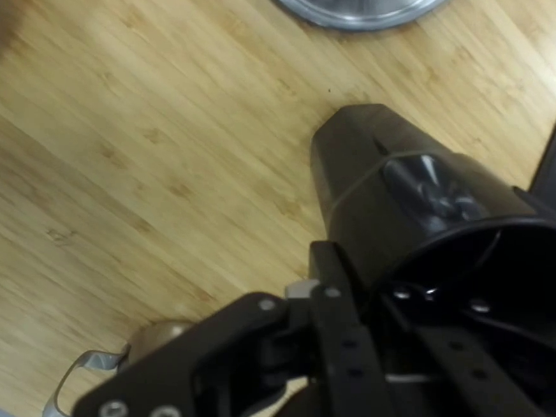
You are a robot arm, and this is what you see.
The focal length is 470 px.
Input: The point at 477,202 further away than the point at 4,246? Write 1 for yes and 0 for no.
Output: 0
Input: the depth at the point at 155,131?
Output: around 0.255m
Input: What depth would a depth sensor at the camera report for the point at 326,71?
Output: around 0.243m
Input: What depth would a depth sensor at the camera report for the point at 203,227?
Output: around 0.279m
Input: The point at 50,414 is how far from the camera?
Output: around 0.234m
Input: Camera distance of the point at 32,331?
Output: around 0.307m
